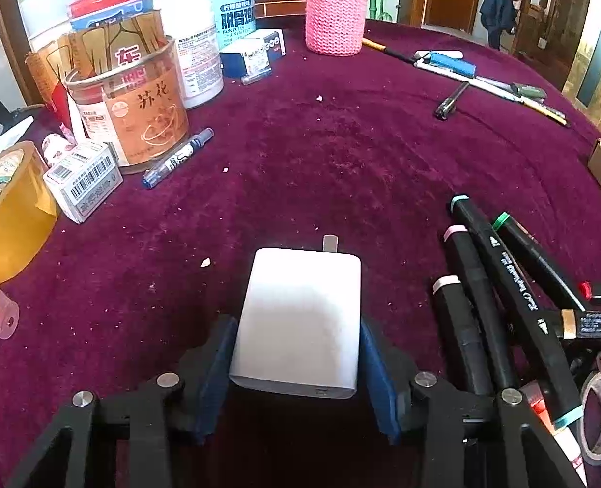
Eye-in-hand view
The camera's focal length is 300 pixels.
Input: Compute the depth difference, the point at (341, 19) minus the point at (274, 355). Report lengths in mm. Roughly is fine. Number only.
Output: 192
Input: Compute the depth difference, the point at (504, 42) minus the point at (161, 215). Report lengths in mm. Roughly is fine. Number only.
Output: 2034
Input: Compute the depth difference, the point at (384, 42) minus the point at (475, 379). Report lengths in mm. Roughly is fine. Number only.
Output: 278
